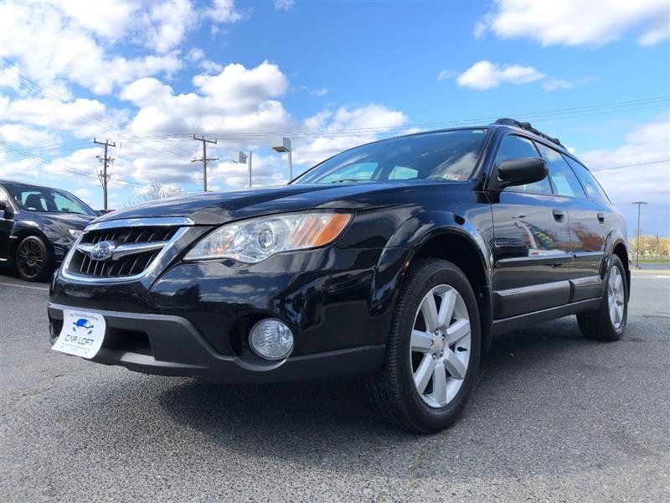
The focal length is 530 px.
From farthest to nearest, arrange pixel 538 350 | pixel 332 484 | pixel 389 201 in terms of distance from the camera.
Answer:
1. pixel 538 350
2. pixel 389 201
3. pixel 332 484

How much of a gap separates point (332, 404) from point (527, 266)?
4.79ft

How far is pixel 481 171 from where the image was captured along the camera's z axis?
121 inches

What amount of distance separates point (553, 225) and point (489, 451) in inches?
74.9

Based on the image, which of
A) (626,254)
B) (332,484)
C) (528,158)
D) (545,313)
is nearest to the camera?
(332,484)

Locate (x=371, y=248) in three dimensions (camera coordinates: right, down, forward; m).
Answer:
(0.15, -0.01, 2.17)

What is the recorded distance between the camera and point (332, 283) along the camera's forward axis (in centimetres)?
205

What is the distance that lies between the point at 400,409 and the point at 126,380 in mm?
1866

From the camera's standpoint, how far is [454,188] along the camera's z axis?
110 inches

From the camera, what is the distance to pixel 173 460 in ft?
7.04

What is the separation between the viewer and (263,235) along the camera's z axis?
2.12 meters

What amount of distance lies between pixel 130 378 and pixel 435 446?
198 centimetres

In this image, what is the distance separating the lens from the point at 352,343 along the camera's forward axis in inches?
82.7

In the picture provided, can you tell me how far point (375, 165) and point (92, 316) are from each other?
2.01 meters

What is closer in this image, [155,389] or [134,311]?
[134,311]

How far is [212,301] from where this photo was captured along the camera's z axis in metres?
2.02

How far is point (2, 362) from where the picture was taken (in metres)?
3.66

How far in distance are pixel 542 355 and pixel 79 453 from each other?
327cm

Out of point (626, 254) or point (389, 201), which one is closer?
point (389, 201)

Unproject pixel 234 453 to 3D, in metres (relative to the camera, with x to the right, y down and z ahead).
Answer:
(-0.42, 0.84, 2.20)

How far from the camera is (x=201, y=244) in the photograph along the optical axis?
2123mm

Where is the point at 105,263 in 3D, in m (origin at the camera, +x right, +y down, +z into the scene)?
(-1.02, 0.05, 2.34)
